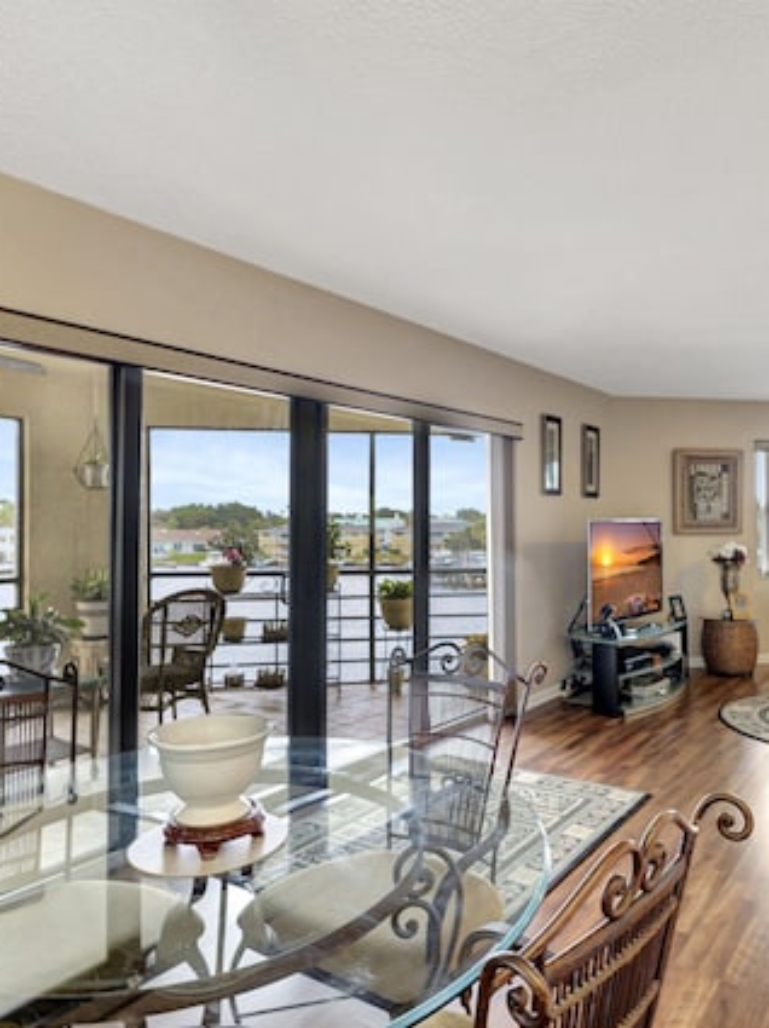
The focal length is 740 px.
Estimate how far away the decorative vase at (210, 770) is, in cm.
167.5
